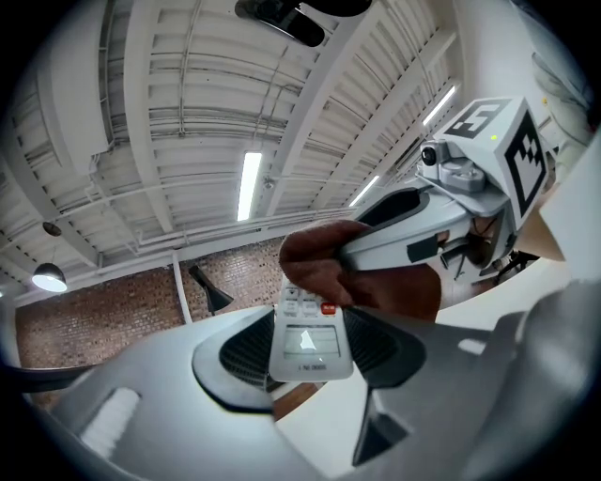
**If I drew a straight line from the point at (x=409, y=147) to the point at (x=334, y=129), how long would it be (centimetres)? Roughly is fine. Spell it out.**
Three hundred twenty-nine centimetres.

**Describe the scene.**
A wide-angle view shows a white remote with a screen between the gripper's jaws, next to a reddish-brown cloth. A second gripper with black-and-white square markers reaches in from the right. Behind them are a brick wall and a white beamed ceiling with lights.

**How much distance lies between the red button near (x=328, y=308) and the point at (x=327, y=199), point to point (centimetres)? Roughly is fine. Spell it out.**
Three hundred seventy-three centimetres.

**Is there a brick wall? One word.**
Yes

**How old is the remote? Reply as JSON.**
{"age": null, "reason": "can't tell from the photo"}

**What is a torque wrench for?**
It tightens bolts or nuts to a set torque.

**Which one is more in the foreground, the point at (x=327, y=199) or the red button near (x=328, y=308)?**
The red button near (x=328, y=308).

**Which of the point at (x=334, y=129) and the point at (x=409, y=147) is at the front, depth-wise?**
The point at (x=334, y=129).

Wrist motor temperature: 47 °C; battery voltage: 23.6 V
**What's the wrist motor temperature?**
It's 47 °C.

